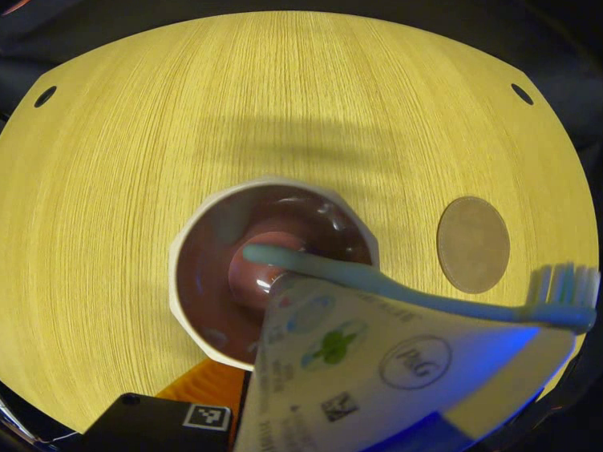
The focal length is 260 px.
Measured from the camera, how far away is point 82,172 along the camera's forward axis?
0.233 m

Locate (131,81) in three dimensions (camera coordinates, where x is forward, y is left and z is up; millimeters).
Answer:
(259, 244, 251)

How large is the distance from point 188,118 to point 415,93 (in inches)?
12.78

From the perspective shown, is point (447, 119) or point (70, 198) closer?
point (70, 198)

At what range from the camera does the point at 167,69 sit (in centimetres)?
26.8

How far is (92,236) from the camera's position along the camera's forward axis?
0.225 meters

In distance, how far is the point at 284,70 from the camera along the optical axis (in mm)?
289

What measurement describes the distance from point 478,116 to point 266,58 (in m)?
0.363

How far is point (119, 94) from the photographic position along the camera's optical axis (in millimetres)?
255

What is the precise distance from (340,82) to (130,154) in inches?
11.47

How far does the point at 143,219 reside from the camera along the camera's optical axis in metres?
0.239

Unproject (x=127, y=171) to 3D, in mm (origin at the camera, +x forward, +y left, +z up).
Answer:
(243, 201, 76)

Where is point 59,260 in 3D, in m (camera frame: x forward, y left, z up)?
(0.213, 0.303, -0.046)

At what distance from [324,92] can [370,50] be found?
0.512 ft

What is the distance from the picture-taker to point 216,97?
0.272 m

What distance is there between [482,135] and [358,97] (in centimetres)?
22.9

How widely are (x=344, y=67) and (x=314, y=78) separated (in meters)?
0.058

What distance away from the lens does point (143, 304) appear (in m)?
0.223

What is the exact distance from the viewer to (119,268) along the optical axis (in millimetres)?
225
